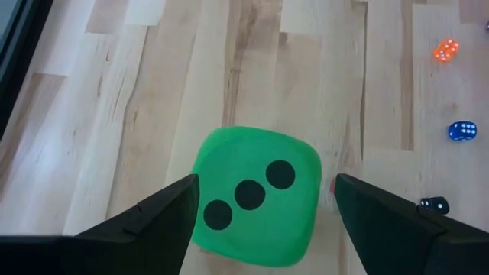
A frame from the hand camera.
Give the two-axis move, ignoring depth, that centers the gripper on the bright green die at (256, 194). Left: 5mm / down: 23mm.
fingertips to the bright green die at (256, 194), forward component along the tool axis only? 27mm.
